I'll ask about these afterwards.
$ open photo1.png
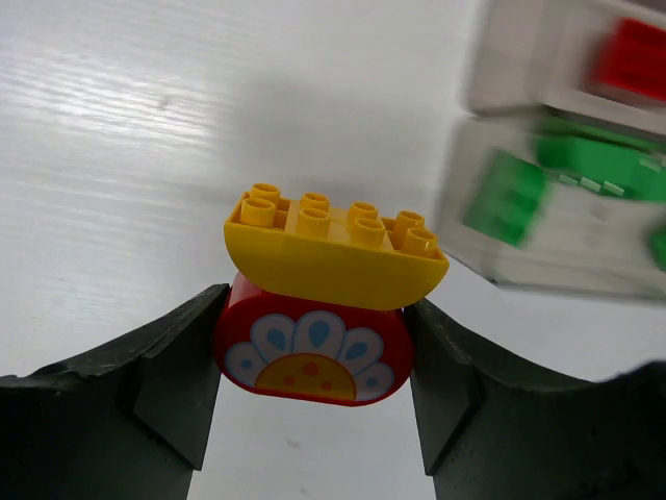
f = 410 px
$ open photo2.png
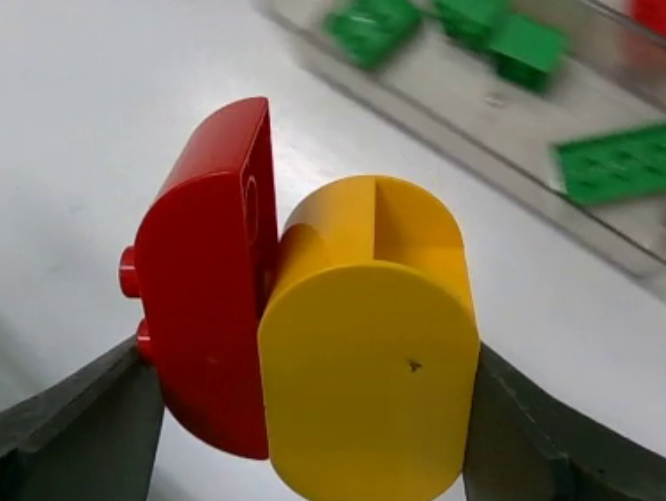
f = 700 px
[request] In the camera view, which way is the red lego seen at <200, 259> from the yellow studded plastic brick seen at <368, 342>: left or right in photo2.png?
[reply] Left.
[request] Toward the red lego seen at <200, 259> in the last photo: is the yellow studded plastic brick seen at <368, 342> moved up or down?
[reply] Up.
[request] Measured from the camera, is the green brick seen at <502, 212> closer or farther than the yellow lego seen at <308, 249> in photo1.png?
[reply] Farther.
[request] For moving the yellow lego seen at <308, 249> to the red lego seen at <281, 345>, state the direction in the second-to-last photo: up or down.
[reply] Down.
